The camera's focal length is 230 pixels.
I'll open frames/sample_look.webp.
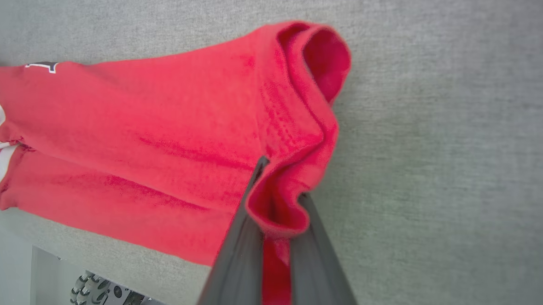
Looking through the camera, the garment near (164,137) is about 15.7 cm away.
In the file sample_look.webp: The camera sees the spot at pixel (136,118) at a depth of 16.3 cm.
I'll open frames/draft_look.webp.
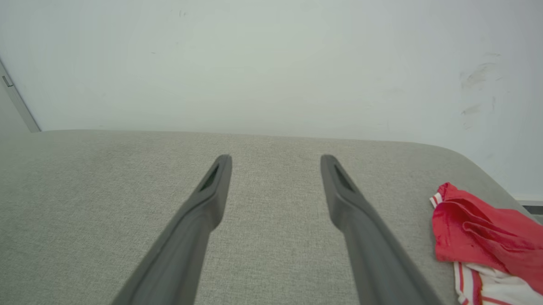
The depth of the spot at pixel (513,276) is 20.1 cm.
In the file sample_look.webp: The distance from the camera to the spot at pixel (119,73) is 16.7 cm.
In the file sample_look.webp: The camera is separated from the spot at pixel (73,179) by 19.3 cm.
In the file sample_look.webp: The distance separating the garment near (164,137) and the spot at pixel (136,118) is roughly 2.8 cm.
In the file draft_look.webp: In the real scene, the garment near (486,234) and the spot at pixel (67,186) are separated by 56.1 cm, point to point.
